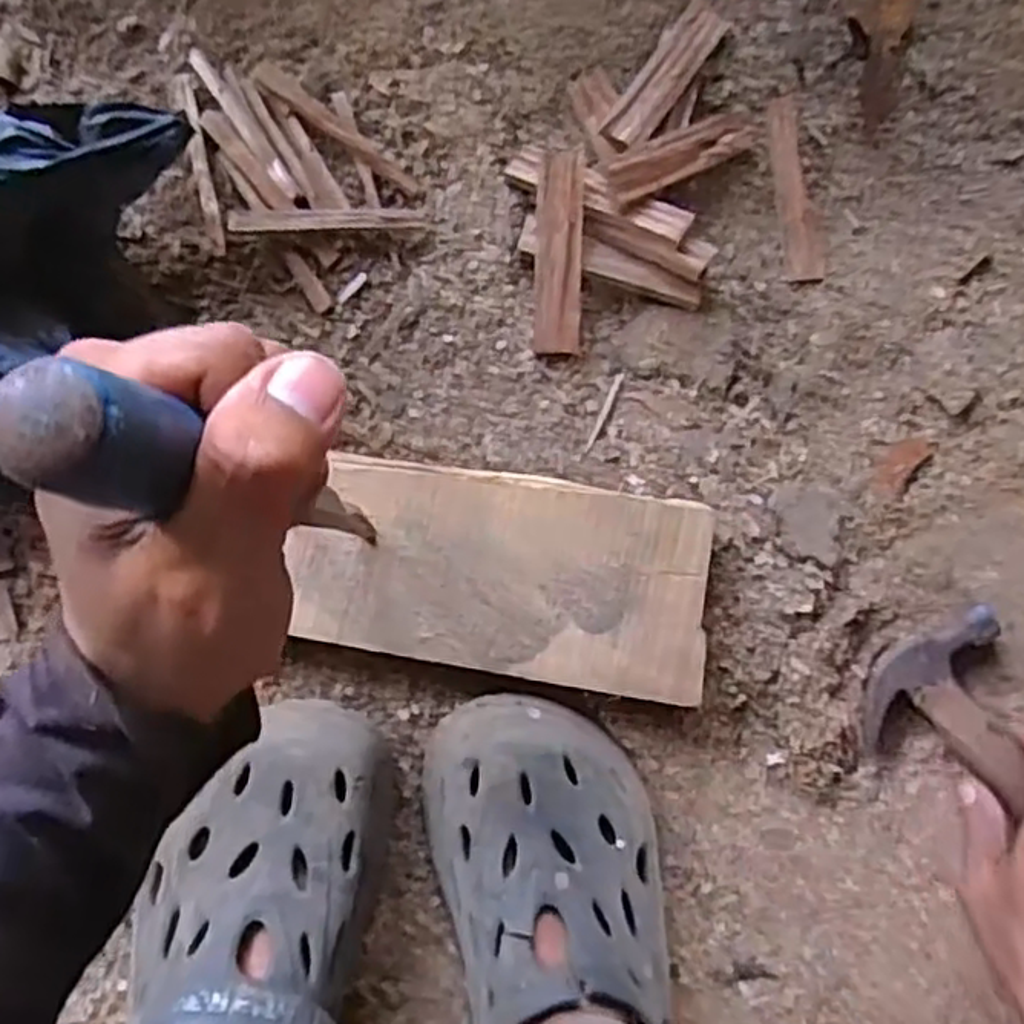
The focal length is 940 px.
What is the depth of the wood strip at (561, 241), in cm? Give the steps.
Edge pixels: (561, 150), (556, 356)
True size ≈ 12.0 cm
Size in the image = sqrt((561 - 556)^2 + (356 - 150)^2) = 206 px
Distance = focal length * true size / size in the image = 940 * 12.0 / 206 = 54.8 cm
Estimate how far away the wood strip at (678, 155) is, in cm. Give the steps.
Edge pixels: (607, 189), (753, 125)
True size ≈ 9.5 cm
Size in the image = sqrt((753 - 607)^2 + (189 - 125)^2) = 159 px
Distance = focal length * true size / size in the image = 940 * 9.5 / 159 = 56.2 cm
